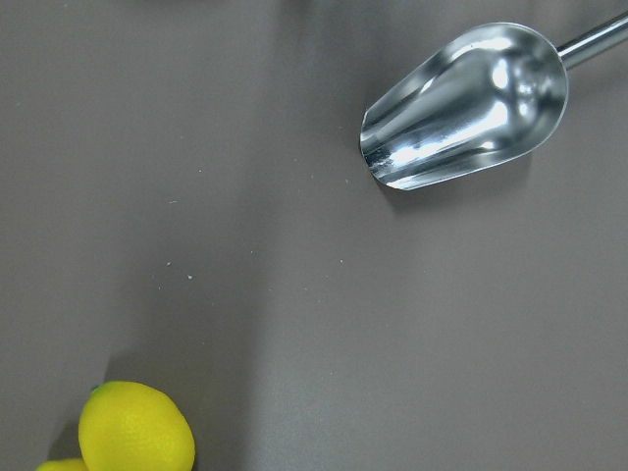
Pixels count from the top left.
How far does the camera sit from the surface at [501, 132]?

Close to 13.2 inches.

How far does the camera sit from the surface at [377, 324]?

Close to 14.0 inches.

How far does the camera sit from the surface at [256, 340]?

Close to 13.9 inches.

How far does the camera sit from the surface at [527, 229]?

Close to 14.2 inches.

